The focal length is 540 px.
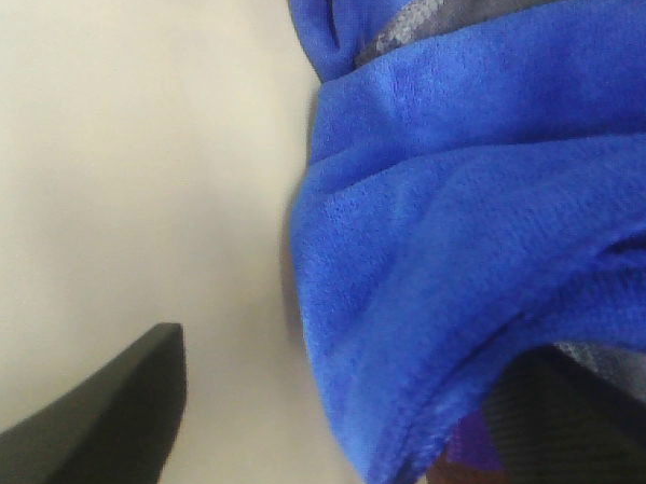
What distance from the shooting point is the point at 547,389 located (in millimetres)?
90

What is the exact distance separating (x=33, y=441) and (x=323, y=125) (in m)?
0.16

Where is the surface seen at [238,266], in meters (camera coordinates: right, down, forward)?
(-0.028, 0.008, 0.182)

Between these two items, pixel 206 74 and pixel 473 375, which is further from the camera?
pixel 206 74

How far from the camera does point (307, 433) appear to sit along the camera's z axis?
0.639 feet

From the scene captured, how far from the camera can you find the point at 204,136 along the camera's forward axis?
180 mm

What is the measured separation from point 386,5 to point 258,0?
5.3cm

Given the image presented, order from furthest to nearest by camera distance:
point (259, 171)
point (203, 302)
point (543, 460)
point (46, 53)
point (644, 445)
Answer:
point (259, 171), point (203, 302), point (46, 53), point (543, 460), point (644, 445)

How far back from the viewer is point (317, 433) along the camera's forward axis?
0.20m

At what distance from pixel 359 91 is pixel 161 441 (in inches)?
5.52

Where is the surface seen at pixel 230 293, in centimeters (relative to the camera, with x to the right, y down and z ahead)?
(-3.0, 1.7, 17.7)

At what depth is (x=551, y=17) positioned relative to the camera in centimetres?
16.5

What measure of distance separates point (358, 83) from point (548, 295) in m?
0.13

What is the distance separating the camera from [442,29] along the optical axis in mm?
193

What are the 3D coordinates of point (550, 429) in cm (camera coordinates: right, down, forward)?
(3.7, 3.0, 8.9)

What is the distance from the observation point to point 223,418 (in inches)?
6.52

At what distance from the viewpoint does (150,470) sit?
0.335 ft

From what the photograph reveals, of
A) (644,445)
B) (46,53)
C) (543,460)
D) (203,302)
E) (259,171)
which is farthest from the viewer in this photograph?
(259,171)

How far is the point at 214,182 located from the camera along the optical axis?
0.18m

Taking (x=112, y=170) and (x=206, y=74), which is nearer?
(x=112, y=170)

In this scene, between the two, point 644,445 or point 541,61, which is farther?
point 541,61

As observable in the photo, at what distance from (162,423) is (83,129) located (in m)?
0.08

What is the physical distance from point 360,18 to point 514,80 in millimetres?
78
